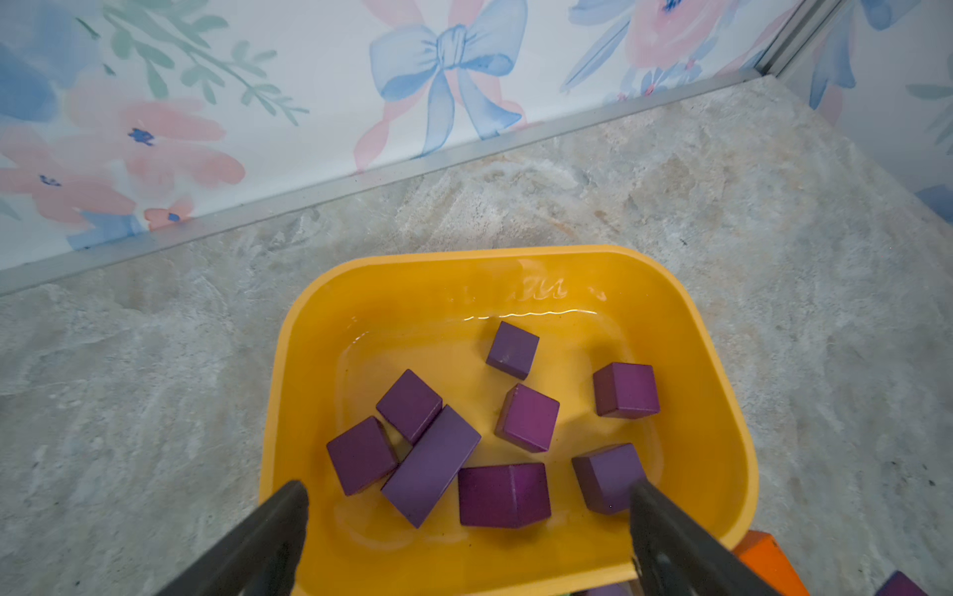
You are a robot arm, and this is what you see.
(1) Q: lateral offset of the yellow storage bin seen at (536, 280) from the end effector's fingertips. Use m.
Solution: 0.046 m to the right.
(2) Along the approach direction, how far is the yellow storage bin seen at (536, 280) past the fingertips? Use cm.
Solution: Around 15.1 cm.
